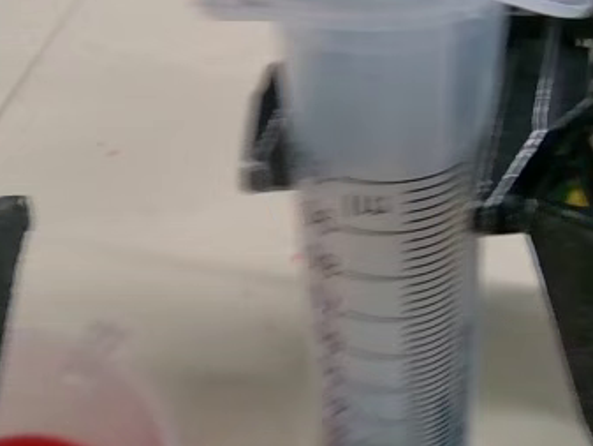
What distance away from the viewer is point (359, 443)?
0.508ft

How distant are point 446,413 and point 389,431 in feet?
0.041

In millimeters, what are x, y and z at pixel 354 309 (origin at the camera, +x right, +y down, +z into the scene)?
(10, 16, 133)

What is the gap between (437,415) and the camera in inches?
5.92

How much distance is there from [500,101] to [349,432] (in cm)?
7.6

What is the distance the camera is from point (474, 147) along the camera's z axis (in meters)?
0.116

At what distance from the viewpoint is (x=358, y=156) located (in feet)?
0.364

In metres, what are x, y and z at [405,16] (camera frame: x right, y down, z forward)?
(0.015, -0.029, 0.099)

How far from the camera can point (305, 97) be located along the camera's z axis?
4.40 inches

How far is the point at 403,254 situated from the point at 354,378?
35 millimetres

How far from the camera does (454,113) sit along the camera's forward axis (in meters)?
0.109

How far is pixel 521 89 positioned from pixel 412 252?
40 mm

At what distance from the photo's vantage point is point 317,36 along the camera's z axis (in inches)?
4.07

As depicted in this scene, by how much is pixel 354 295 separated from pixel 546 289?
0.038 meters

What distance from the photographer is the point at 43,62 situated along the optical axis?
1.687ft

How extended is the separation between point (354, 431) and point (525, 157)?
2.69 inches

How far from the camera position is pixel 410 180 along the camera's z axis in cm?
11.3

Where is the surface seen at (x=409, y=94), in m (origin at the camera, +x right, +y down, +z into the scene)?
(0.016, -0.019, 0.105)
